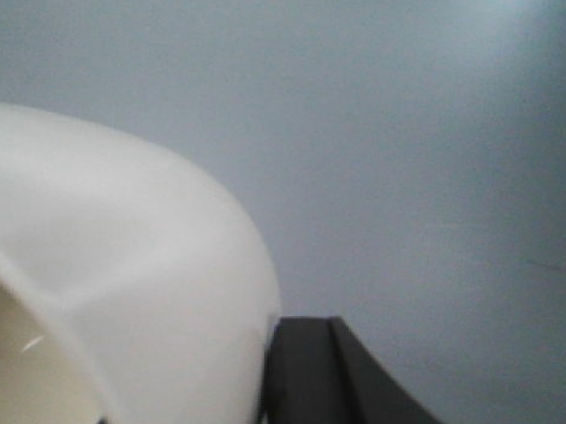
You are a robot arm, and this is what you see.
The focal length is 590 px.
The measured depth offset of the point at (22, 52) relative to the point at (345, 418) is 110 cm.
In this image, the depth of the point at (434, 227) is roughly 129 cm.
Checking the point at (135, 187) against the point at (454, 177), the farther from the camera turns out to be the point at (454, 177).
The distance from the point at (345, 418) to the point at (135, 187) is 5 cm.
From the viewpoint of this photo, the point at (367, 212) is 131 cm away.
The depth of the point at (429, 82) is 147 cm.
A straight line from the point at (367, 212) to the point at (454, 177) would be 22 cm long.
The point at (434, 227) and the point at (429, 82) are 40 cm apart.
